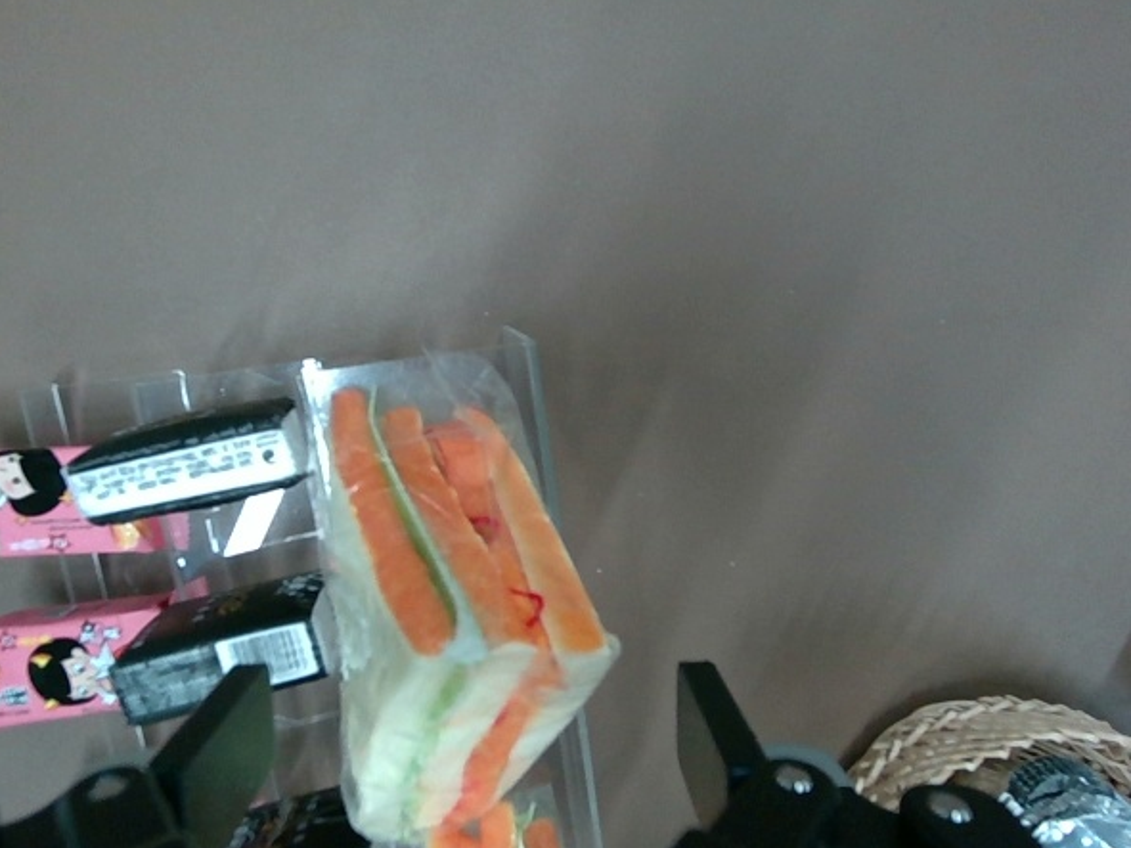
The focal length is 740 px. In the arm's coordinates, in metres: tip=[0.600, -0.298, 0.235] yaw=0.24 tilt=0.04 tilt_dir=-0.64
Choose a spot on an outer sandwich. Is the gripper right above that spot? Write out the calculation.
Outer sandwich: pixel (452, 592)
Where the gripper would land: (480, 673)
Gap right in the picture ≈ -0.006 m
Gap up in the picture ≈ 0.019 m
Picture right, in the arm's axes = (cos(yaw), sin(yaw)) = (cos(0.24), sin(0.24)) = (0.971, 0.238)
Picture up, in the arm's axes = (-sin(yaw), cos(yaw)) = (-0.238, 0.971)
Move = gap right · picture right + gap up · picture up = -0.006 · (0.971, 0.238) + 0.019 · (-0.238, 0.971) = (-0.010, 0.017) m
Target = tip + move = (0.600, -0.298) + (-0.010, 0.017) = (0.590, -0.281) m
Distance to move = √((-0.010)² + 0.017²) = 0.01972 m
Lined up (within 0.02 m)? 0.01972 < 0.02, so yes
